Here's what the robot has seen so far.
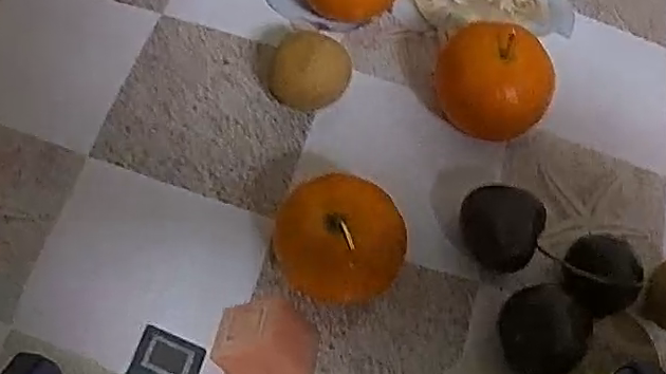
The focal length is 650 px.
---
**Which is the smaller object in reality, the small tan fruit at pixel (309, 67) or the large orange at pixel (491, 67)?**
small tan fruit

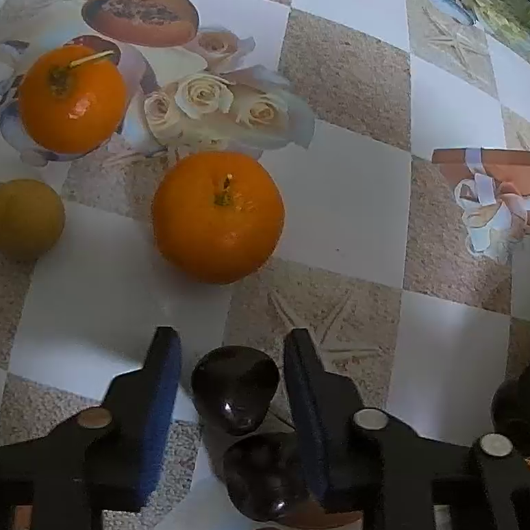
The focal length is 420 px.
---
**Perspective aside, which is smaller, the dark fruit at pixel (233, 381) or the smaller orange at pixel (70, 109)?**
dark fruit

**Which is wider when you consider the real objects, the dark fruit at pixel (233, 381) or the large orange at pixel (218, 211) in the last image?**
large orange

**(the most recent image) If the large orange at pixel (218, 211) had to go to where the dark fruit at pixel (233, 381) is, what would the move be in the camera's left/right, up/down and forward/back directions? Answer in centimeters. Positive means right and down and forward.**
+0.4, +4.7, -0.3

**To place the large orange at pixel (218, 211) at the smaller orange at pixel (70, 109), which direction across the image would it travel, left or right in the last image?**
left

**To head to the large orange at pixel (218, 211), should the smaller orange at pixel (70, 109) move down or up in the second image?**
down

